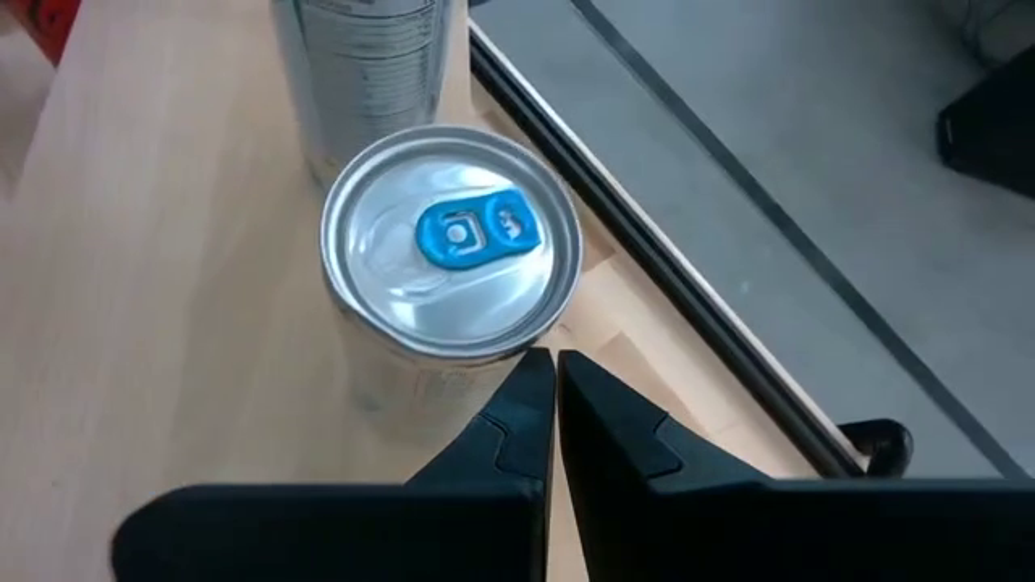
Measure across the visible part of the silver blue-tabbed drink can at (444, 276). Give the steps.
True size ≈ 5.0 cm
Edge pixels: (337, 301), (581, 246)
Size in pixels = √((581 − 337)² + (301 − 246)²) = 250 px
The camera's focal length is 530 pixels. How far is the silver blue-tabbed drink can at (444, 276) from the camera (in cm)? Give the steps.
Distance from the camera = focal length × true size / size in pixels = 530 × 5.0 / 250 = 10.6 cm
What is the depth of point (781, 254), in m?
1.562
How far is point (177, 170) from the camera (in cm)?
23.7
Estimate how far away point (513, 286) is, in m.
0.107
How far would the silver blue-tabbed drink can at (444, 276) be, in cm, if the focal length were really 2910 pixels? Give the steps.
Distance from the camera = focal length × true size / size in pixels = 2910 × 5.0 / 250 = 58.2 cm
